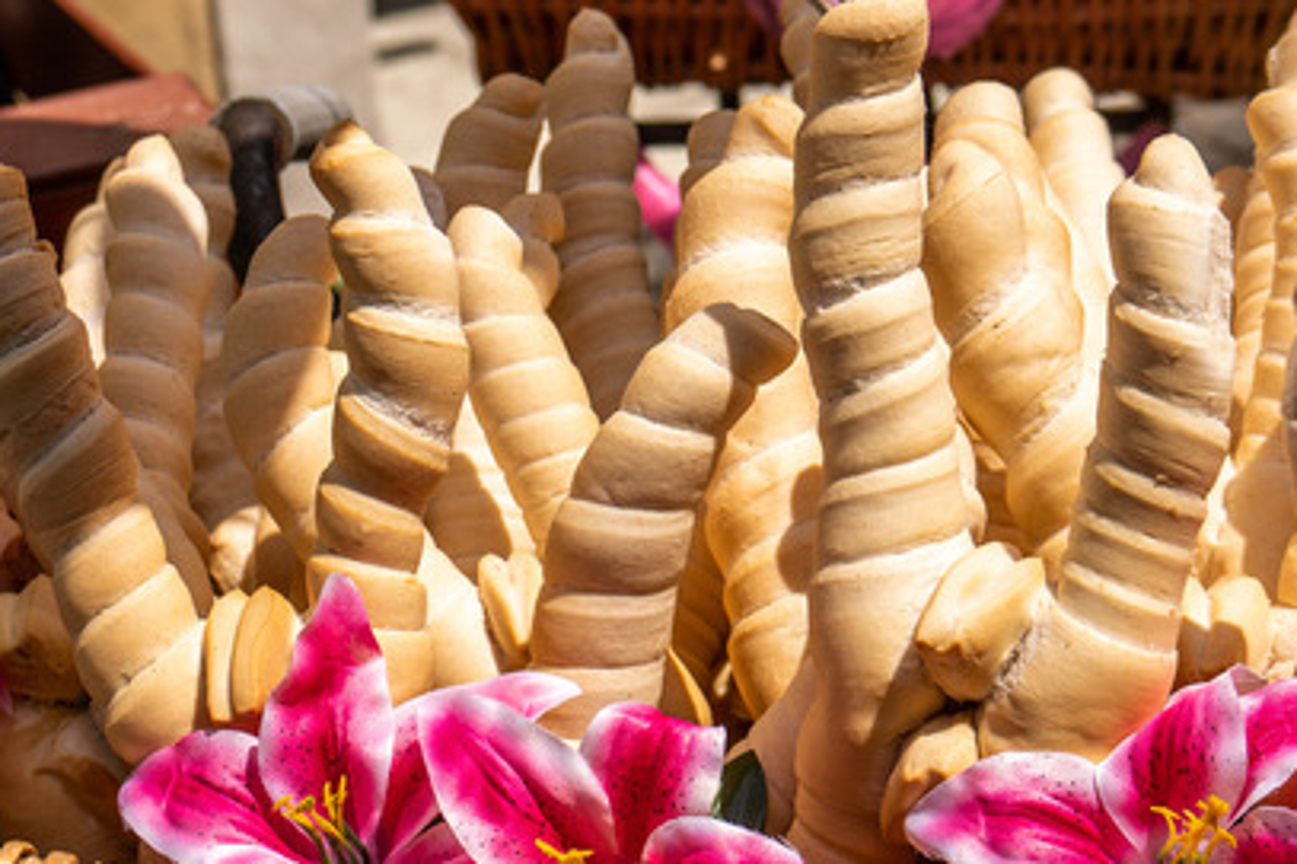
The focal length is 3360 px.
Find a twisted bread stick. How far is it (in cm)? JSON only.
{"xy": [1136, 476], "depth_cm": 92.9}
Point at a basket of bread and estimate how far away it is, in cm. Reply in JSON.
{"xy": [763, 486], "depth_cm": 100.9}
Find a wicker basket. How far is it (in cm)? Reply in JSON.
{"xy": [1065, 11], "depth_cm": 175.6}
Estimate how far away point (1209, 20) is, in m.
1.784
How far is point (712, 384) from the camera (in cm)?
94.7
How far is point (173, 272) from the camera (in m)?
1.086
